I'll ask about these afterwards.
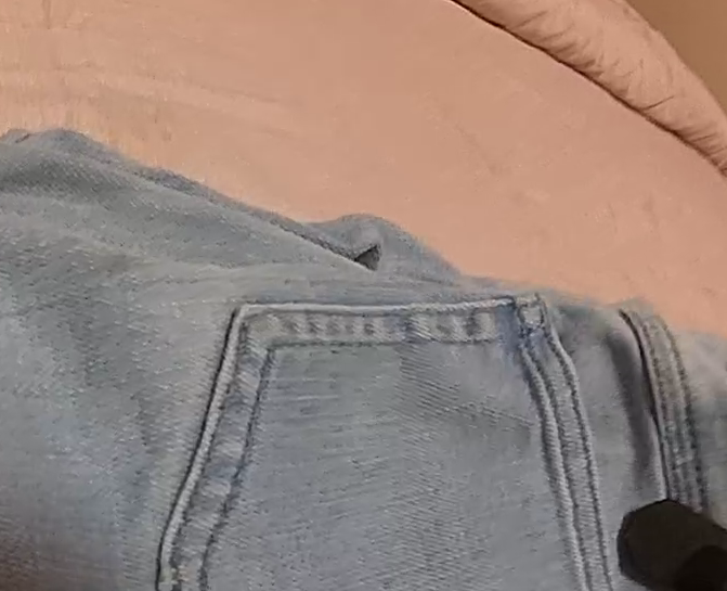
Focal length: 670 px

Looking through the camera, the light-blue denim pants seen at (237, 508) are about 11.6cm away.
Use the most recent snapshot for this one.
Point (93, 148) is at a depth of 17.3cm.
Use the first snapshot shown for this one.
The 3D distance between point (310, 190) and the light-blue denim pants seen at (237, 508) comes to 12.9cm.
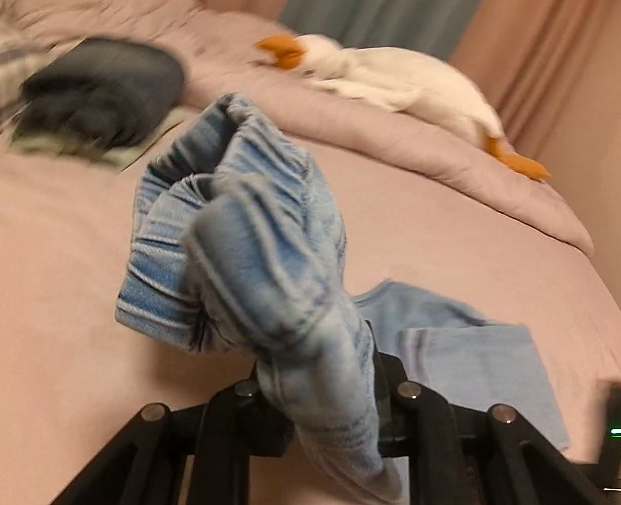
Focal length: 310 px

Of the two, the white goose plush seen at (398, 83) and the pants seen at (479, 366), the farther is the white goose plush.
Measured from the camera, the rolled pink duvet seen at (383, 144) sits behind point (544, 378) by 25.4cm.
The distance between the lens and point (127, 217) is 27.4cm.
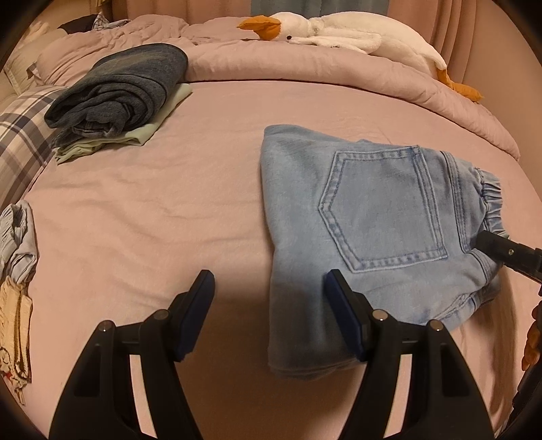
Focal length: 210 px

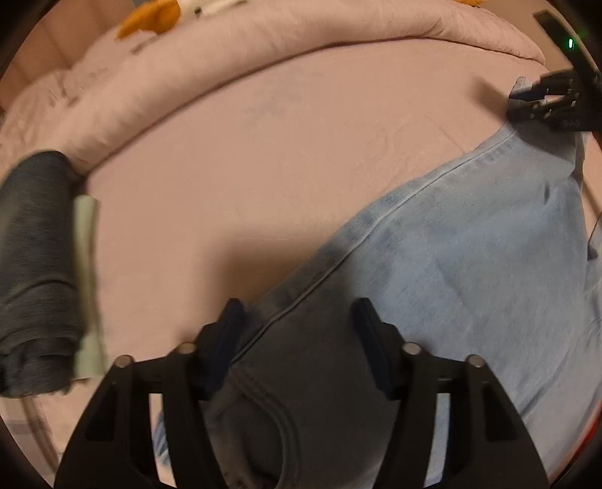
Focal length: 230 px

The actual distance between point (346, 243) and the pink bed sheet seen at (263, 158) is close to 7.0cm.
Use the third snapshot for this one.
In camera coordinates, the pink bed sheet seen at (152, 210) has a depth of 16.1cm.
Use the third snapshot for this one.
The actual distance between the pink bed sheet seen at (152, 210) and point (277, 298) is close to 13.0cm.
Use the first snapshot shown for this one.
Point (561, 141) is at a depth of 42.4cm.
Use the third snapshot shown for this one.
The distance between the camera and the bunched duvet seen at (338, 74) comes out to 32.3cm.
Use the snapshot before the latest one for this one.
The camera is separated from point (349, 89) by 33.9cm.
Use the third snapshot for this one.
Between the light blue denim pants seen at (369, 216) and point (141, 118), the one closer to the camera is the light blue denim pants seen at (369, 216).
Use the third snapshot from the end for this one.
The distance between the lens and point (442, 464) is 4.8cm.
